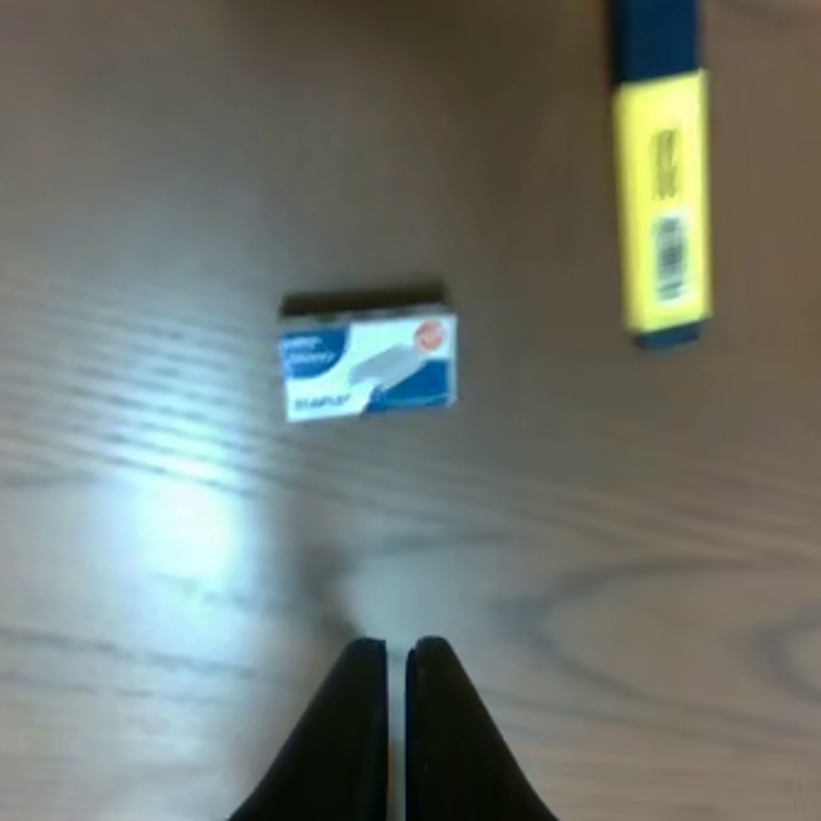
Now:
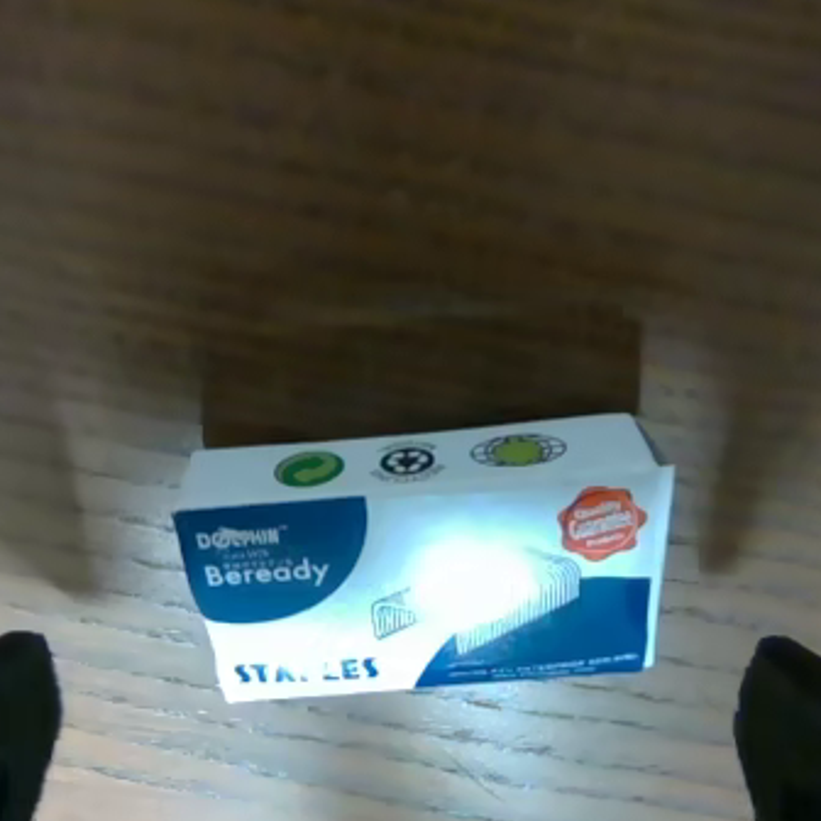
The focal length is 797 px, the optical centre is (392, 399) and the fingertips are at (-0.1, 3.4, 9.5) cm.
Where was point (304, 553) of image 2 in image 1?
[327, 347]
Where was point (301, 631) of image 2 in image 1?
[322, 382]
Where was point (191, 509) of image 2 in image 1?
[285, 333]
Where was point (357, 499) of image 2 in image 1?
[346, 327]
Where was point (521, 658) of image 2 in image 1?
[403, 396]
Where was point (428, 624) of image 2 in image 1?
[369, 379]
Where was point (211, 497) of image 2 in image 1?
[293, 328]
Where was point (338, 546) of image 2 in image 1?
[338, 345]
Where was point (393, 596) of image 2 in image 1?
[356, 366]
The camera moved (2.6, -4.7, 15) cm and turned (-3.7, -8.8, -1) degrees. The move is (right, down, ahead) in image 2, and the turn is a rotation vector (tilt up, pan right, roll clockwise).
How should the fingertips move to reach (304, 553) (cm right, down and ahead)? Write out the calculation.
Match in image 1: (327, 347)
Lens distortion: small
Corrected for the turn = (327, 347) rotated by (3.7, 8.8, 1) degrees = (451, 295)
Shift in y = 295 - 553 = -258 px
Pixels from centre = 295 - 399 = -104 px
Depth = (focal length * move down - pixels from centre * move ahead) / shift = (797 * (-4.7) - (-104) * 15) / (-258) = (-3745.9 - (-1560)) / (-258) = -2185.9 / (-258) = 8.5 cm
Right of the camera = (x - centre x) * depth / focal length = (304 - 392) * 8.5 / 797 = -0.9 cm
Down from the camera = (y - centre y) * depth / focal length = (553 - 399) * 8.5 / 797 = 1.6 cm
Offset = (right, down, depth) - fingertips = (-0.9, 1.6, 8.5) - (-0.1, 3.4, 9.5) = (-0.8, -1.8, -1.0) cm
If I closed now, would that point be between the fingertips? no
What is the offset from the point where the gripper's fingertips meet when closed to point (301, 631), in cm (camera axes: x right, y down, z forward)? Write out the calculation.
Match in image 1: (322, 382)
Lens distortion: small
Corrected for the turn = (322, 382) rotated by (3.7, 8.8, 1) degrees = (445, 330)
Shift in y = 330 - 631 = -301 px
Pixels from centre = 330 - 399 = -69 px
Depth = (focal length * move down - pixels from centre * move ahead) / shift = (797 * (-4.7) - (-69) * 15) / (-301) = (-3745.9 - (-1035)) / (-301) = -2710.9 / (-301) = 9.0 cm
Right of the camera = (x - centre x) * depth / focal length = (301 - 392) * 9.0 / 797 = -1.0 cm
Down from the camera = (y - centre y) * depth / focal length = (631 - 399) * 9.0 / 797 = 2.6 cm
Offset = (right, down, depth) - fingertips = (-1.0, 2.6, 9.0) - (-0.1, 3.4, 9.5) = (-0.9, -0.8, -0.5) cm
If I closed now, would that point be between the fingertips? yes
